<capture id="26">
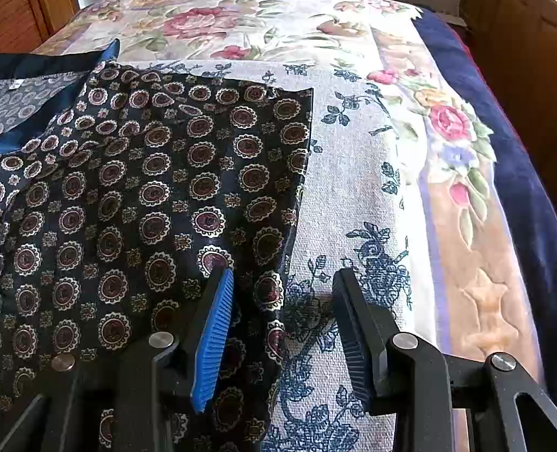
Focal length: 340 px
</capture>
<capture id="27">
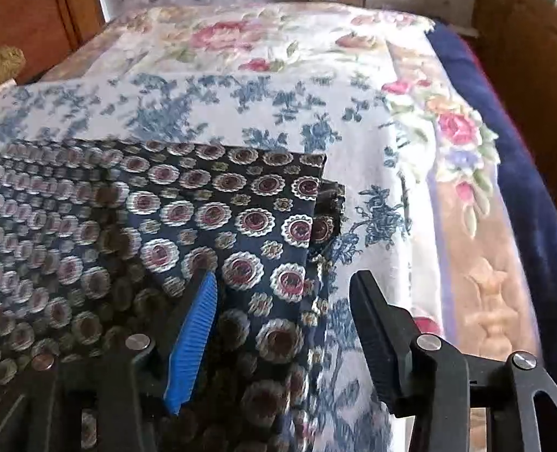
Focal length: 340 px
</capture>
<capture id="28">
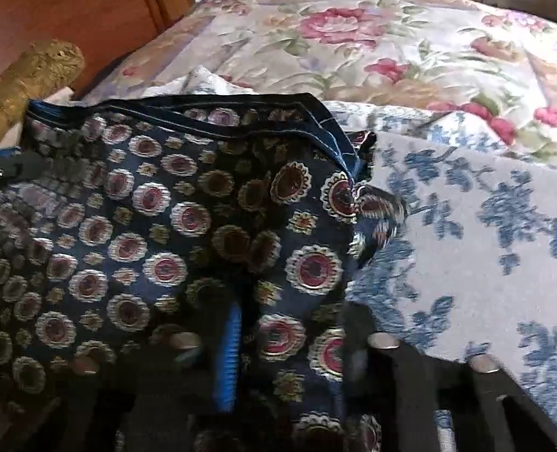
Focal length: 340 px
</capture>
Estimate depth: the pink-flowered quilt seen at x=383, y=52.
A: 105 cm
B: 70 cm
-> B
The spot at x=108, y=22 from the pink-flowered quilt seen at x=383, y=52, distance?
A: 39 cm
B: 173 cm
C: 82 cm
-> C
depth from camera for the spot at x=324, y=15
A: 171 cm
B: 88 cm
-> B
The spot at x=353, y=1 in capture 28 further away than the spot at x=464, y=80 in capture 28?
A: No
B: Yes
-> B
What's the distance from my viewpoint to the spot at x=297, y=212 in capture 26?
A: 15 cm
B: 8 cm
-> A
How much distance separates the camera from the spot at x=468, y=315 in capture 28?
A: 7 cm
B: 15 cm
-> B
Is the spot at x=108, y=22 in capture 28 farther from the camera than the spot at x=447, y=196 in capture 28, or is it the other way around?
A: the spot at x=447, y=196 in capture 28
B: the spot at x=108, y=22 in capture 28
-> B
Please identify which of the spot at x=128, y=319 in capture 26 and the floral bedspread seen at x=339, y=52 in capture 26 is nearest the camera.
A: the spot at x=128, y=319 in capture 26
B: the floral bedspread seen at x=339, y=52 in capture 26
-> A
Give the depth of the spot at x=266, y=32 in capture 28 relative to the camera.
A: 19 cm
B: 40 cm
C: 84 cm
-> C
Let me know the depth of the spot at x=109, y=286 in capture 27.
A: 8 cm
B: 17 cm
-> B
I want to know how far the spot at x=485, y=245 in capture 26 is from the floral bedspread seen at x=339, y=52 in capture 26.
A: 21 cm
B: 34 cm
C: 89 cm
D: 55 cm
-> D
